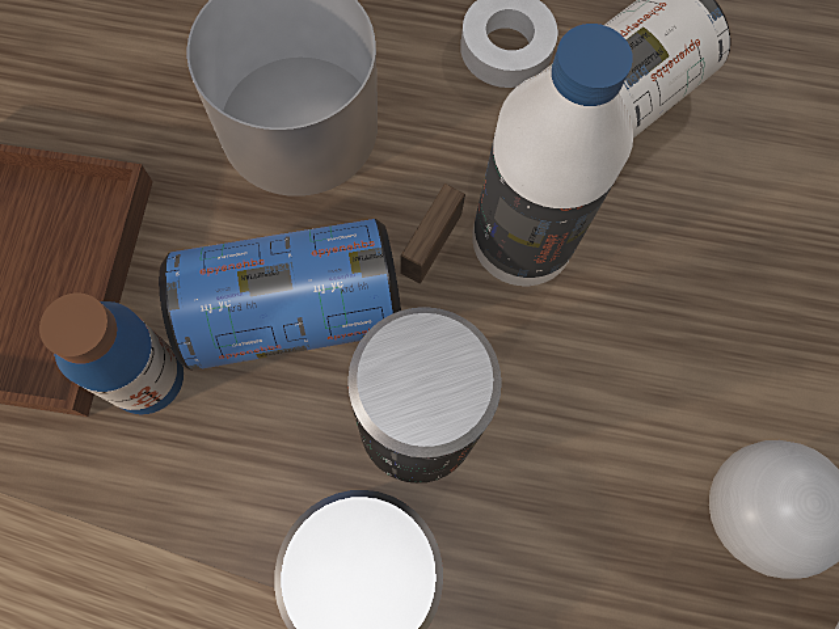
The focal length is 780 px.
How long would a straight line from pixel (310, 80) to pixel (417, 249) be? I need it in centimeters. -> Roughly 15.1 cm
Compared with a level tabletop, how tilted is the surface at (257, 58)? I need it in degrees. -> Roughly 89 degrees
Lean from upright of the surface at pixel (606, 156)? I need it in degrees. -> Roughly 27 degrees
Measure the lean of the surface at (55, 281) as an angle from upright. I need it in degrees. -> Roughly 90 degrees
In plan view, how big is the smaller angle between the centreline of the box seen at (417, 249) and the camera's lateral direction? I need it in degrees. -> Roughly 61 degrees
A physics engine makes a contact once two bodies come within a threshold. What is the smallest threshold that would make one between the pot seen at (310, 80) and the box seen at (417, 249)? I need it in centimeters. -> Roughly 5.7 cm
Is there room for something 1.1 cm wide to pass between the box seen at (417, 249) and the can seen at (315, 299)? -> No
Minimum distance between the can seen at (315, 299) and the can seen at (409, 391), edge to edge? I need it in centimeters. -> Roughly 1.5 cm
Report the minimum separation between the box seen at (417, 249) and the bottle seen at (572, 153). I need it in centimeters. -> Roughly 0.9 cm
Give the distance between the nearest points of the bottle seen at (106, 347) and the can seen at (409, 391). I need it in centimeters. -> Roughly 10.5 cm
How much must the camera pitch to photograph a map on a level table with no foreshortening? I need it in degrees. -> Roughly 18 degrees
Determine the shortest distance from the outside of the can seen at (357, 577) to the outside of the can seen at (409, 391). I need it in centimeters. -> Roughly 1.1 cm
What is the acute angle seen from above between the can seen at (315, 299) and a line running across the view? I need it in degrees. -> Roughly 11 degrees
